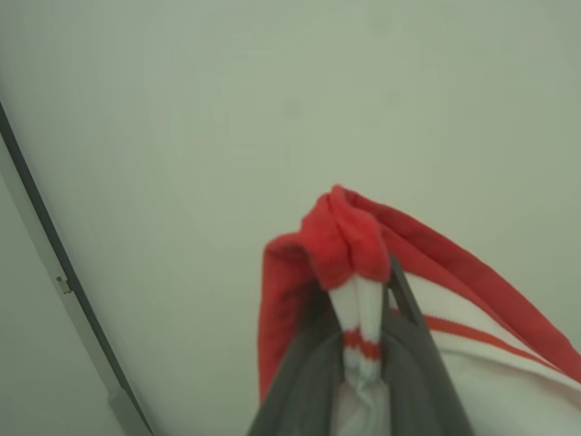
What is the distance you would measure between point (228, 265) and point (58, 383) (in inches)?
17.09

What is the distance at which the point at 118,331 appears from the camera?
3.012 ft

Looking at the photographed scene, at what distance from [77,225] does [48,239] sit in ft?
0.226

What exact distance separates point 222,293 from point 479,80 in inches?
21.02

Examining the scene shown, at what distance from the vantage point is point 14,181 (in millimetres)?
839

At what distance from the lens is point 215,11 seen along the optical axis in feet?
1.908

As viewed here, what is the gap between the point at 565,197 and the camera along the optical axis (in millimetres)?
412

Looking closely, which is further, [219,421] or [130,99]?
[219,421]

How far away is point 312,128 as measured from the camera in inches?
21.99

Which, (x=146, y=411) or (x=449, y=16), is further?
(x=146, y=411)

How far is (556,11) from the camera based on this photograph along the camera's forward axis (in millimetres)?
377

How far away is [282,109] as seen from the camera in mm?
574

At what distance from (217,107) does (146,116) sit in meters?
0.136

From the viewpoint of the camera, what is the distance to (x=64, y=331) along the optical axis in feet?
2.857

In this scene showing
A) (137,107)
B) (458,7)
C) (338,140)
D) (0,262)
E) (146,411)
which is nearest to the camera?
(458,7)

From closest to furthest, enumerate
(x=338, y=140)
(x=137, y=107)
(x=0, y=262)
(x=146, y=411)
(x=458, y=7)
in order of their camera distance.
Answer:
(x=458, y=7) → (x=338, y=140) → (x=137, y=107) → (x=0, y=262) → (x=146, y=411)

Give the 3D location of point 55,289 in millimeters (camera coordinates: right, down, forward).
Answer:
(-449, 142, 873)

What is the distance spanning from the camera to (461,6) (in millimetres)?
425

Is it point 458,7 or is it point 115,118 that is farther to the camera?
point 115,118

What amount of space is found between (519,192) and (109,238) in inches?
28.59

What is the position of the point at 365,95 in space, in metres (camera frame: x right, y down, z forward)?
(0.096, -0.154, 0.508)

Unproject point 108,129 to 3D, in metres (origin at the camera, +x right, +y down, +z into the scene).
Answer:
(-0.291, -0.143, 0.743)

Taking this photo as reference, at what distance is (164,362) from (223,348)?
0.177 m
